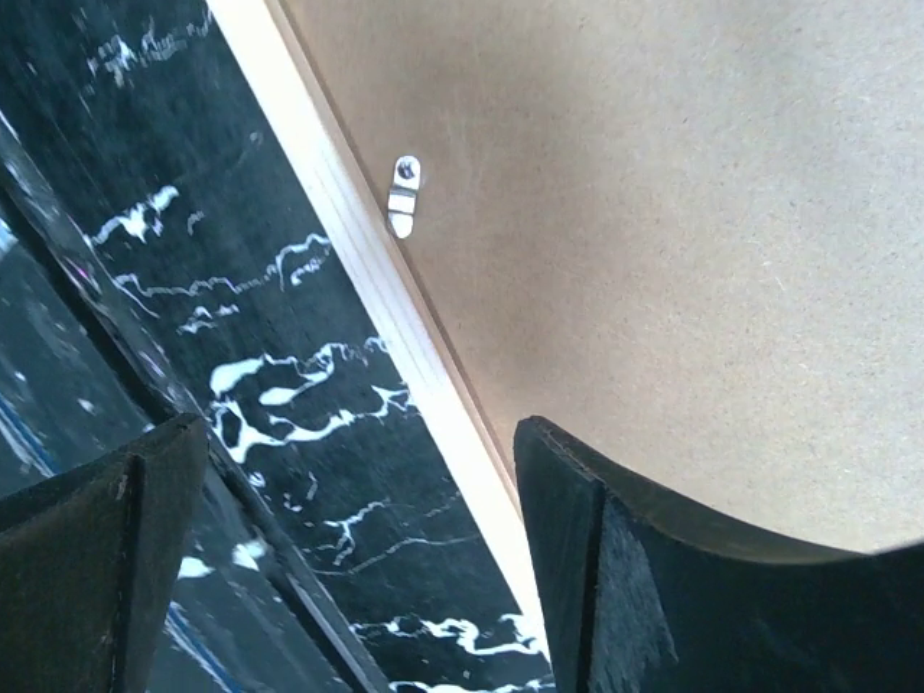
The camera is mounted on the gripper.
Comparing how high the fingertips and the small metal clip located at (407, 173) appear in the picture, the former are lower.
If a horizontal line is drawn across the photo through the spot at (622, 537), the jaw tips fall above it.
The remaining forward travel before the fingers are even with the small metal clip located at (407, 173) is 70 mm.
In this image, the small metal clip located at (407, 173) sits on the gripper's right.
